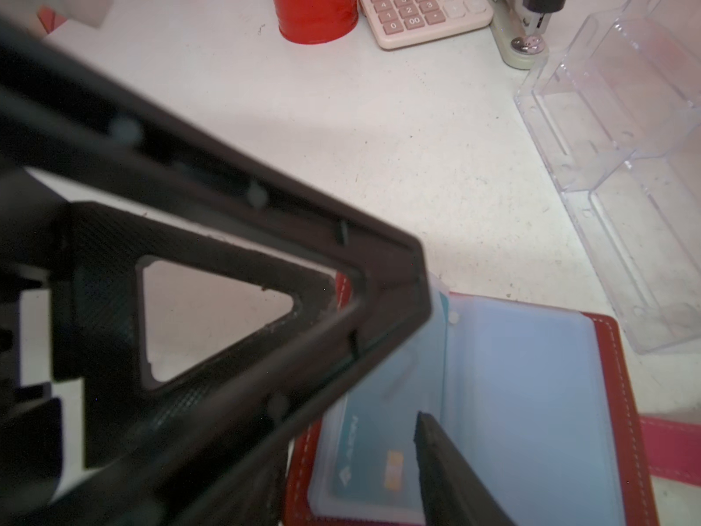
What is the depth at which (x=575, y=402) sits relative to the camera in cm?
13.5

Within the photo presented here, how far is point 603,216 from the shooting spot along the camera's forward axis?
0.18m

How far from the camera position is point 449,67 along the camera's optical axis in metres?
0.28

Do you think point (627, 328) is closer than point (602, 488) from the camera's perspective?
No

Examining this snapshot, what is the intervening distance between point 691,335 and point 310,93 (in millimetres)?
303

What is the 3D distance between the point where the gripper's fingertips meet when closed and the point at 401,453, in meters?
0.05

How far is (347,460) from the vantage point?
0.13 metres

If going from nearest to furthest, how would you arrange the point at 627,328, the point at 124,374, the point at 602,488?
1. the point at 124,374
2. the point at 602,488
3. the point at 627,328

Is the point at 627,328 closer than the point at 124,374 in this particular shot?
No

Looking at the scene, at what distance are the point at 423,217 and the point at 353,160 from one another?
7.2cm

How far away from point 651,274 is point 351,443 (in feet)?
0.60

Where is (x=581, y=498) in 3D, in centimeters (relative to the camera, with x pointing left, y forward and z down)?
(-9.4, 12.1, 9.0)

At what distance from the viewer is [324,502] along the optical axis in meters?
0.12

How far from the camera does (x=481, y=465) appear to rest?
128mm

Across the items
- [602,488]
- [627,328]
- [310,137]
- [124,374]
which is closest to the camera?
[124,374]

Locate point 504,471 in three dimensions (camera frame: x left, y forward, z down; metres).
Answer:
(-0.066, 0.127, 0.084)

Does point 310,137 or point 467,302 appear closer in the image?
point 467,302

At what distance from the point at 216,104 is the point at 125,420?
0.28m

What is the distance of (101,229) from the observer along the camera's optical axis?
8.1 cm

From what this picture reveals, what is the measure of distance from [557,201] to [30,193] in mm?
245

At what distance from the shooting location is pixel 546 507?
12.1 cm

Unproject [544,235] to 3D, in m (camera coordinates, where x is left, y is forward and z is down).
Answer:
(-0.119, 0.182, -0.016)

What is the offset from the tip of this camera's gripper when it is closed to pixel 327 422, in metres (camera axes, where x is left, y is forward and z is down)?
(0.008, 0.041, 0.018)

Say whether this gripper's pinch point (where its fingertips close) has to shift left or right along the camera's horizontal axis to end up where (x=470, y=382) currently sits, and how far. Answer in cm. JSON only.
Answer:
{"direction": "right", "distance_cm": 5.9}

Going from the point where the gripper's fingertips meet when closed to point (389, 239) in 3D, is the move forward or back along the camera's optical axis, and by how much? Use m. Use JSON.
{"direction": "back", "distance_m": 0.042}

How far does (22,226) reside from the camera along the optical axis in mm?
64
